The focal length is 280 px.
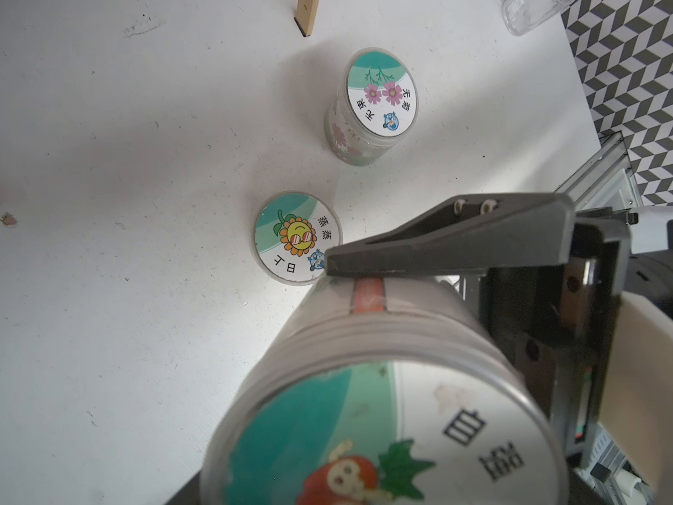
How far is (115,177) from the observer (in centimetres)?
30.7

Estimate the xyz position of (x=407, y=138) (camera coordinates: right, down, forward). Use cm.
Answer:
(10.4, -14.9, 39.8)

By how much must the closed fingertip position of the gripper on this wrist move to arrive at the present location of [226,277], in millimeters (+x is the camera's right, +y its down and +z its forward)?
(-131, -28, 241)

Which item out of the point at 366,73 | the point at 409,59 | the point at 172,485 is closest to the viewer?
the point at 366,73

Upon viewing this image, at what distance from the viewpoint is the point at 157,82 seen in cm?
31.8

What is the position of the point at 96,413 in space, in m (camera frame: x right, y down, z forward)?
(-0.232, 0.149, 0.300)

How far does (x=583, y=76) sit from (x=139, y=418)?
2.788ft

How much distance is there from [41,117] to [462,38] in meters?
0.50

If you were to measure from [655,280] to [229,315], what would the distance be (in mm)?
348

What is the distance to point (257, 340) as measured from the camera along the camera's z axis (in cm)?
34.0

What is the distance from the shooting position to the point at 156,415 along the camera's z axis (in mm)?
312

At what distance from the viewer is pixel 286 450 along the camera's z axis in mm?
55

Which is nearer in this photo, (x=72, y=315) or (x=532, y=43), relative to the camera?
(x=72, y=315)

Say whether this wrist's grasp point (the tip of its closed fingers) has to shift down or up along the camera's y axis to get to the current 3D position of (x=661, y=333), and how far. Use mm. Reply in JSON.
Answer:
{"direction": "up", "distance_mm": 35}

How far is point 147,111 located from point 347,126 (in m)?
0.20

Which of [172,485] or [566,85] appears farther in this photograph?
[566,85]

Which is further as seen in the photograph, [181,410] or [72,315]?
[181,410]

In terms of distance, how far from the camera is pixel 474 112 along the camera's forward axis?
1.408 ft

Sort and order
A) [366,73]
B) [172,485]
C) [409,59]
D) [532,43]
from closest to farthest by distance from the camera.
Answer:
[366,73]
[172,485]
[409,59]
[532,43]

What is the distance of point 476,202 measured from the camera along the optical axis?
118 millimetres

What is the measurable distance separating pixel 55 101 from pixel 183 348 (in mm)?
240

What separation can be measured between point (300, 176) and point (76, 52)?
216 millimetres

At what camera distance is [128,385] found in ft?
1.01

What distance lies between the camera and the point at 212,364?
32.7 cm

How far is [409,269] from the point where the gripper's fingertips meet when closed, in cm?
5.3

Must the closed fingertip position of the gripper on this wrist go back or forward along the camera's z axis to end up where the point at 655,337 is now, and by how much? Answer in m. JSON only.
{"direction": "back", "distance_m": 0.019}

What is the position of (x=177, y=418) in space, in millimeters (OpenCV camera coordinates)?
(-169, 169, 317)
